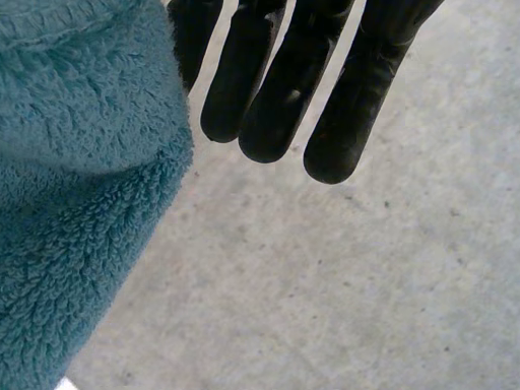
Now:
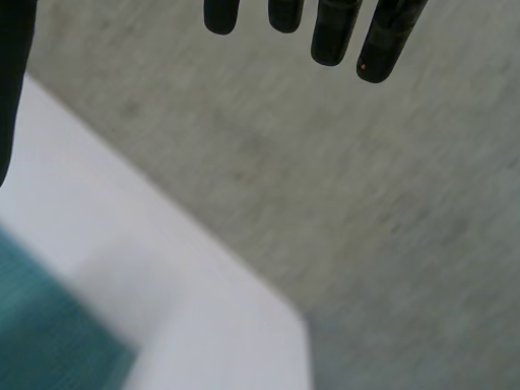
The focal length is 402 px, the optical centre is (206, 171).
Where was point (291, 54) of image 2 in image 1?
[268, 332]
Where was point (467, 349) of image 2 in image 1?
out of view
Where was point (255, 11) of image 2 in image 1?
[236, 295]
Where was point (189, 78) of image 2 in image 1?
[179, 350]
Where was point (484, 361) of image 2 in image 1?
out of view
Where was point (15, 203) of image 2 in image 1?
out of view
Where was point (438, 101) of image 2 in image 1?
[397, 376]
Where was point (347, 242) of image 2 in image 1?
out of view
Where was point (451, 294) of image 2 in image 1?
out of view
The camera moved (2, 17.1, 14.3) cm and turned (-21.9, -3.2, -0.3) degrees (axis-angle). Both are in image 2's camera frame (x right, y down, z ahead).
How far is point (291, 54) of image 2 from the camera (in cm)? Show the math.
Match in image 1: (268, 332)
Lens distortion: small
With the camera's turn undone = (268, 332) rotated by (21.9, 3.2, 0.3) degrees = (286, 172)
Shift in y = 172 - 54 = 118 px
Pixels from centre = 172 - 171 = 1 px
Depth = (focal length * move down - pixels from centre * move ahead) / shift = (402 * 17.1 - 1 * 14.3) / 118 = (6874.2 - 14.3) / 118 = 6859.9 / 118 = 58.1 cm
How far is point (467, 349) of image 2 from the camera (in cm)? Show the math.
Match in image 1: out of view, so can't triangulate
Depth ~ 61.3 cm
